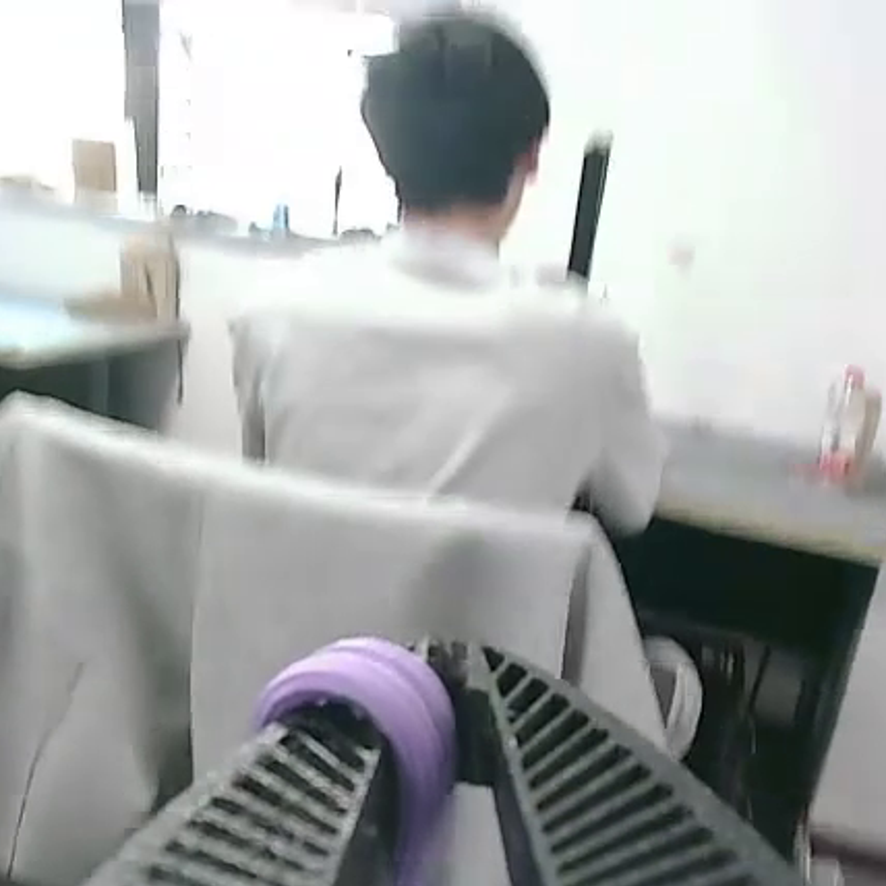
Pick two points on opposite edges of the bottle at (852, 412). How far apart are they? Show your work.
True size ≈ 20.4 cm
Endpoints: (840, 481), (861, 369)
Size in pixels = √((861 - 840)² + (481 - 369)²) = 114 px
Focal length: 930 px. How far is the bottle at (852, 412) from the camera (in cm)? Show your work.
Distance = focal length × true size / size in pixels = 930 × 20.4 / 114 = 166.4 cm
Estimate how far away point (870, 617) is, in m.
1.716
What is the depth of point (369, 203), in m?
2.126
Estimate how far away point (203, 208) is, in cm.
227.1
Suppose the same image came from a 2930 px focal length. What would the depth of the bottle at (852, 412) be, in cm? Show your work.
Distance = focal length × true size / size in pixels = 2930 × 20.4 / 114 = 524.3 cm
